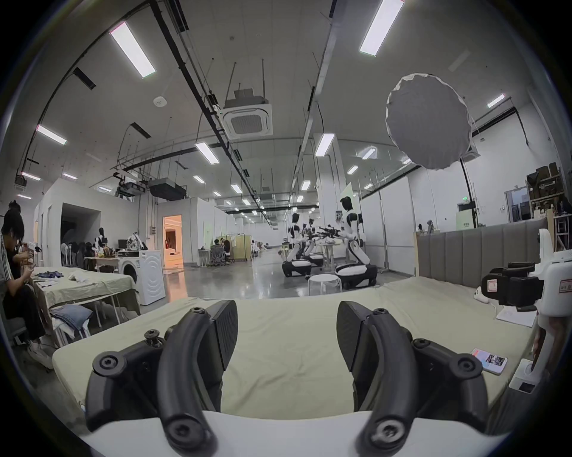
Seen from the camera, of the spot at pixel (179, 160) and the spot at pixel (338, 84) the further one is the spot at pixel (179, 160).
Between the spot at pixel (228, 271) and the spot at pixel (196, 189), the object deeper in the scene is the spot at pixel (196, 189).
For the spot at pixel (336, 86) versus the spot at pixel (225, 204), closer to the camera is the spot at pixel (336, 86).
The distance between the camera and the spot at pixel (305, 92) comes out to 4.09 m.
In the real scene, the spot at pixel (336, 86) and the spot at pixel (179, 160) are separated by 7.74 m, point to point.
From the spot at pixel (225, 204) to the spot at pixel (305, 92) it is 6.88 m.
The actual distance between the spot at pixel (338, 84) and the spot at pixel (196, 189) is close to 8.71 m.
